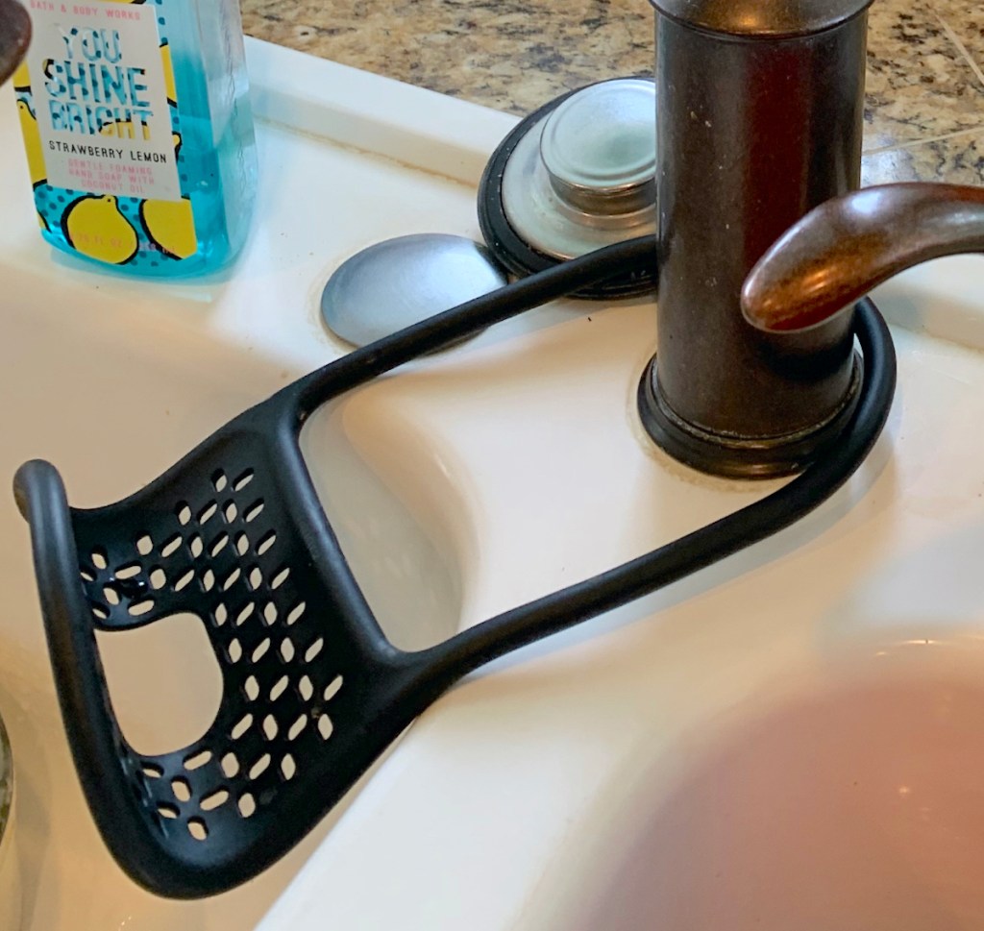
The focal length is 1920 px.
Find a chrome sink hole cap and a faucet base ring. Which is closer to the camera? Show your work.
Chrome sink hole cap: pixel (405, 284), depth ≈ 54.7 cm
Faucet base ring: pixel (741, 447), depth ≈ 48.4 cm
Depths: 48.4 < 54.7
Answer: faucet base ring
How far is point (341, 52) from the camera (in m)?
0.627
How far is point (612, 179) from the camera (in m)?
0.536
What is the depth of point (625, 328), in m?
0.533
